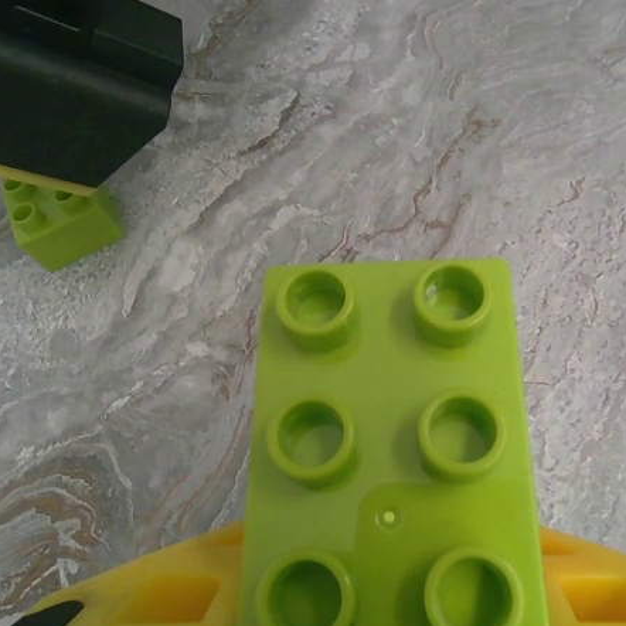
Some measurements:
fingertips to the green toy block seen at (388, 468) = 4 cm
